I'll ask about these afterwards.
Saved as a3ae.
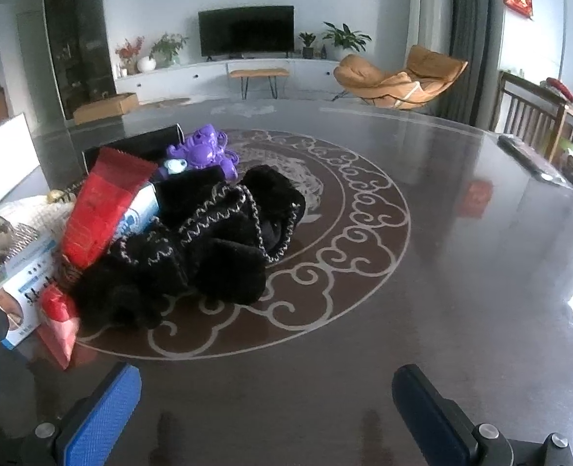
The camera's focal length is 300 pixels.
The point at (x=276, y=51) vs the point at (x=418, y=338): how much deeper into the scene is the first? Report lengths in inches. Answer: 93.9 in
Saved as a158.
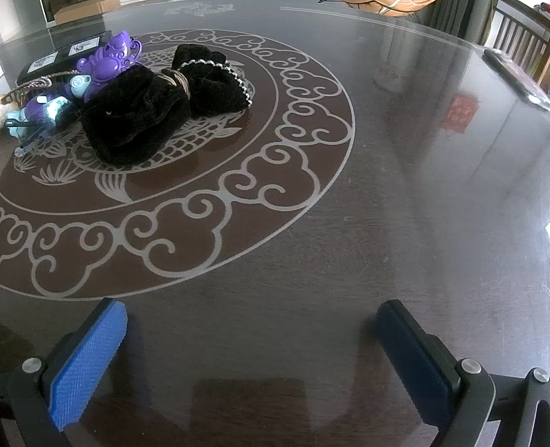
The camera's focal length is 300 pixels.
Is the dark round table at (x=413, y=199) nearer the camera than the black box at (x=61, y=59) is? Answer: yep
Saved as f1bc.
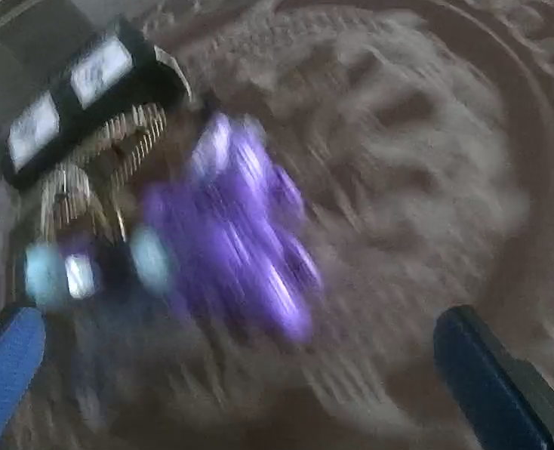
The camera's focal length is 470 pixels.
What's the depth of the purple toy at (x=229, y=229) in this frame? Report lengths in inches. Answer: 5.2 in
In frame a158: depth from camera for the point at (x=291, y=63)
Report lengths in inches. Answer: 9.3 in
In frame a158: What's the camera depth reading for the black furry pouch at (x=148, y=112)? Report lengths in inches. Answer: 5.4 in
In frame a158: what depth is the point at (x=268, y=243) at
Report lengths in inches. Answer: 5.1 in
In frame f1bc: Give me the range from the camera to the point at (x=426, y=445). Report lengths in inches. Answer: 4.8 in
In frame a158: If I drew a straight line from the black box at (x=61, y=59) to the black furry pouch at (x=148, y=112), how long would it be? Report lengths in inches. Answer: 6.2 in
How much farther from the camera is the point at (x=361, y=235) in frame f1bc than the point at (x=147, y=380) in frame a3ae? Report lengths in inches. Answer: 1.6 in
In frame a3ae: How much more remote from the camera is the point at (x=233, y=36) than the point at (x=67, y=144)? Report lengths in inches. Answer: 78.9 in
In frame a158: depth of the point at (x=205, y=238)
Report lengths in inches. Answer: 5.1 in
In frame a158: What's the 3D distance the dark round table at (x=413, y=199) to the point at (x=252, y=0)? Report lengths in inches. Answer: 17.3 in
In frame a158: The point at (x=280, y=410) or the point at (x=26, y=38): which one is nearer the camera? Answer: the point at (x=280, y=410)
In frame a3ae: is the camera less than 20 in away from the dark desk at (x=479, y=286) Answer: yep
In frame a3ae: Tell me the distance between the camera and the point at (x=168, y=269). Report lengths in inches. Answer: 4.7 in
